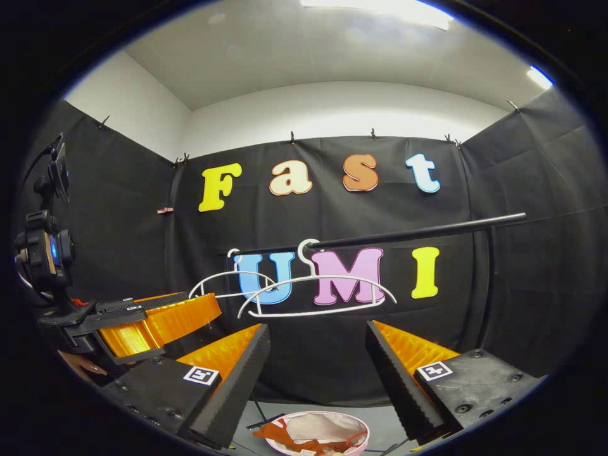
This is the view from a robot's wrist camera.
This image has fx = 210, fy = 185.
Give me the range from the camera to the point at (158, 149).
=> 127.8 cm
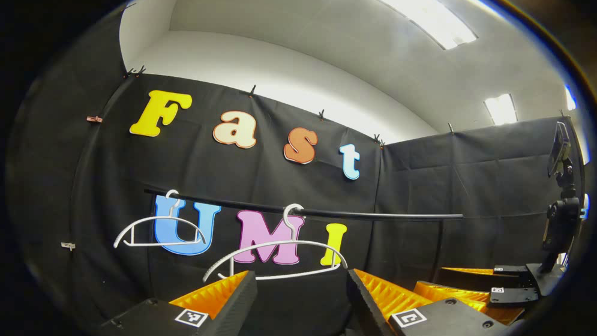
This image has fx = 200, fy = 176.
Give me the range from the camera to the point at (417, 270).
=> 68.3 cm
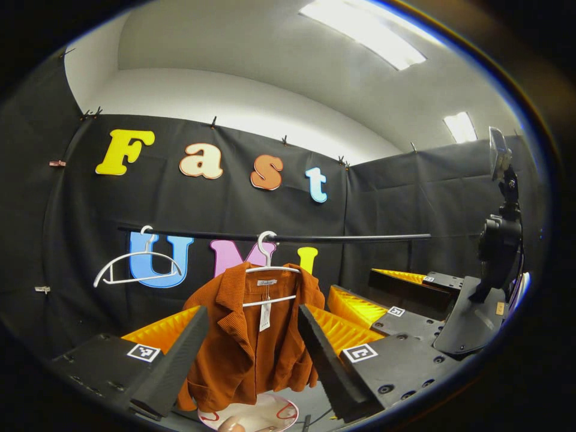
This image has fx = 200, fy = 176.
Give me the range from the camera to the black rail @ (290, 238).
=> 42.9 cm
